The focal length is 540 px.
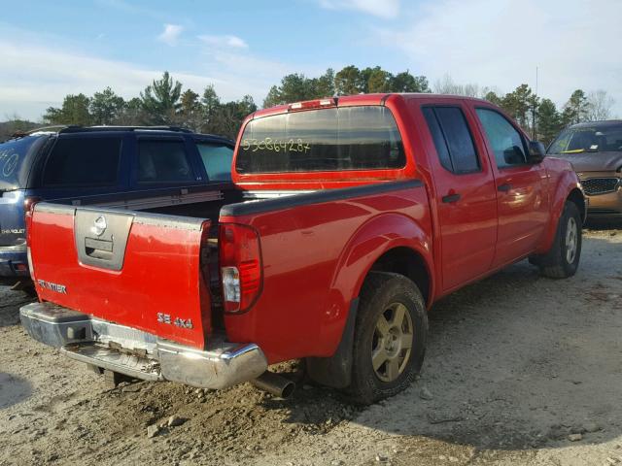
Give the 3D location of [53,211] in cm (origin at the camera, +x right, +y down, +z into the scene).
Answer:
(-158, -13, 330)

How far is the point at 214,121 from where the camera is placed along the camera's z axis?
4241cm

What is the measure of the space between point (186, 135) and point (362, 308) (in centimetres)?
460

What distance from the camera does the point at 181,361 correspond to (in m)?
2.66

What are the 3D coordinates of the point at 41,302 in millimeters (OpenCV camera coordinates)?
(-1798, 463, 3580)

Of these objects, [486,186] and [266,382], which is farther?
[486,186]

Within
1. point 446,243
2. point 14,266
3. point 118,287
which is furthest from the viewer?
point 14,266

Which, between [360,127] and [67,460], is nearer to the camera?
[67,460]

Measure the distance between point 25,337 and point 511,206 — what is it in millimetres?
4744

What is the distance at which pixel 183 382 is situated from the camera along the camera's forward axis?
2658 mm

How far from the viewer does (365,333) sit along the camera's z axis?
3.28 m

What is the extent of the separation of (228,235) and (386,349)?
1.53 meters

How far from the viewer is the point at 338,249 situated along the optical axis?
3.07 meters

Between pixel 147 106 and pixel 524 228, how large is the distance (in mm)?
45081

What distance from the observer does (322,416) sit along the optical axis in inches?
133

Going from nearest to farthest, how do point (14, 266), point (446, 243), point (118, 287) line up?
1. point (118, 287)
2. point (446, 243)
3. point (14, 266)

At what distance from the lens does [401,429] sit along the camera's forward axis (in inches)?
125

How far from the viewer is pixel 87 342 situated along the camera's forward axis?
3.22 metres

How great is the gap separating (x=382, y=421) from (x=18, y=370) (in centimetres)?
299

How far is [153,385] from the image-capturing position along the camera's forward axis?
394cm

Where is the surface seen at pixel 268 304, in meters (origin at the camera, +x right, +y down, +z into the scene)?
(-0.21, 0.36, 2.70)

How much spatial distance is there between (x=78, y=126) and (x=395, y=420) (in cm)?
493
